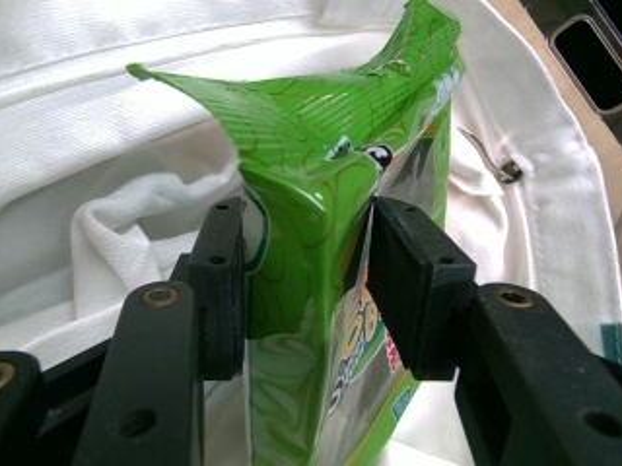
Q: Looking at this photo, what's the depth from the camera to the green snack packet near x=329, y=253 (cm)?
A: 8.2 centimeters.
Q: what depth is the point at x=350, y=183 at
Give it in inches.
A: 3.4 inches.
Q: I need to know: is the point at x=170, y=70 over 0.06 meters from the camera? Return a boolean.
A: True
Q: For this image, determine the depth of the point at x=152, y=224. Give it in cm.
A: 15.5 centimeters.
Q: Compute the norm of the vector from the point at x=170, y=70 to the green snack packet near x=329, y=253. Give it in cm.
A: 8.7 centimeters.
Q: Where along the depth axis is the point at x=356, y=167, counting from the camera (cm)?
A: 9.0 centimeters.
